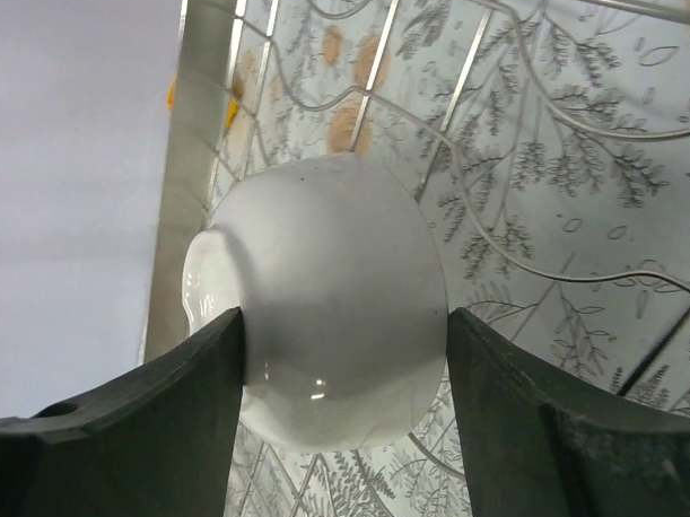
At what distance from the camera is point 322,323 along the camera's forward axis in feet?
0.42

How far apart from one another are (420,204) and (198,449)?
15.6cm

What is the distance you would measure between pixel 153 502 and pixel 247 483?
0.37 meters

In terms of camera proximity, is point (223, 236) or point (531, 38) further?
point (531, 38)

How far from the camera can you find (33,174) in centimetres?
44.7

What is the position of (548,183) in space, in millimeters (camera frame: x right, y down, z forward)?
(73, -27, 174)

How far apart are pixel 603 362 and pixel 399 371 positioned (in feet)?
0.25

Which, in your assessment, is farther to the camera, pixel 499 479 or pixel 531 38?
pixel 531 38

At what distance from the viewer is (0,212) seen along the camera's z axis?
456 mm

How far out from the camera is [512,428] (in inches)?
3.45

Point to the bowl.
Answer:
(330,260)

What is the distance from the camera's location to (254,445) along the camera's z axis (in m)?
0.40

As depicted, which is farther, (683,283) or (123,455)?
(683,283)

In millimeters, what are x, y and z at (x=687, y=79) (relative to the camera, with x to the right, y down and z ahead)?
(98, -51, 137)

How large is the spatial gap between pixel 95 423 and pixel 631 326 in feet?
0.50

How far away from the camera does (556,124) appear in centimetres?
17.0

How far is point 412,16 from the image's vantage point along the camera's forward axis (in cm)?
22.1

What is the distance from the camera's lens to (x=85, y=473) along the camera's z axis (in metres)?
0.06
